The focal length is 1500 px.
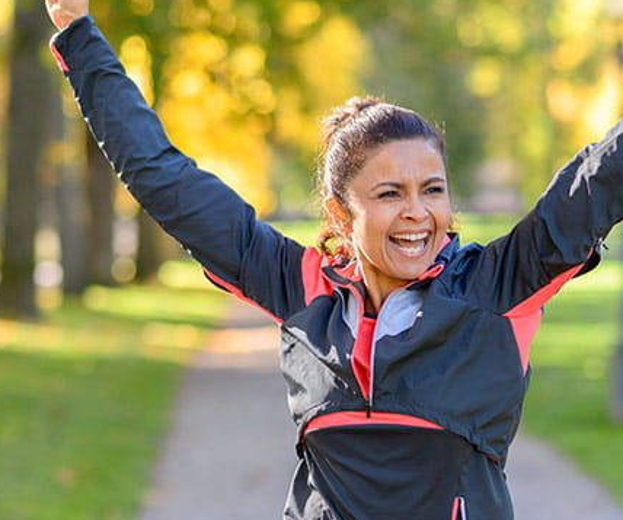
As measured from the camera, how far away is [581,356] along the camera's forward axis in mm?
20246

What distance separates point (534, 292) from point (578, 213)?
173mm

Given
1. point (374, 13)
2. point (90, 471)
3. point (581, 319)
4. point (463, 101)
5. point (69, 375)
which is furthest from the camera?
point (463, 101)

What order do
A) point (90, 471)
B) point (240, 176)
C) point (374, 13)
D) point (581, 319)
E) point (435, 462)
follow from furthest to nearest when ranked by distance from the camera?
point (240, 176), point (581, 319), point (374, 13), point (90, 471), point (435, 462)

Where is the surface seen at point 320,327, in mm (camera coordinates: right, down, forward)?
(19, 131, 2945)

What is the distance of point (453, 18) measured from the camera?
869 inches

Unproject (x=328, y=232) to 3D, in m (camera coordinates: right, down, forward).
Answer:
(0.04, -0.06, 3.17)

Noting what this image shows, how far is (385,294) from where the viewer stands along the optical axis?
9.73 ft

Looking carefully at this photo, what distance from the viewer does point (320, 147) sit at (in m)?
3.27

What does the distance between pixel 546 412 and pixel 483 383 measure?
11.5m

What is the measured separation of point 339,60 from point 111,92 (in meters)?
27.6

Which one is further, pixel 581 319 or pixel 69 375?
pixel 581 319

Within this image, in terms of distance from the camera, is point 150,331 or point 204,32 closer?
point 204,32

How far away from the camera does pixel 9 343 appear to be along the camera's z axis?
1911 cm

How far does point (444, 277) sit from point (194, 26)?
47.3 feet

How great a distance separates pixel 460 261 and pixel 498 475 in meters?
0.42

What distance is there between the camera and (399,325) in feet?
9.37

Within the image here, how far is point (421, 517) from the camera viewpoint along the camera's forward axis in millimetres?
2759

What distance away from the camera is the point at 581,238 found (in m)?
2.74

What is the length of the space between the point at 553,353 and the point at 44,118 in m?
7.77

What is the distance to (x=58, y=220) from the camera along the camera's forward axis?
92.1 ft

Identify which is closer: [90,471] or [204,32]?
[90,471]

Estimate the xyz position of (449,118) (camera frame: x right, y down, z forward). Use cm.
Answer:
(536, -550, 5861)
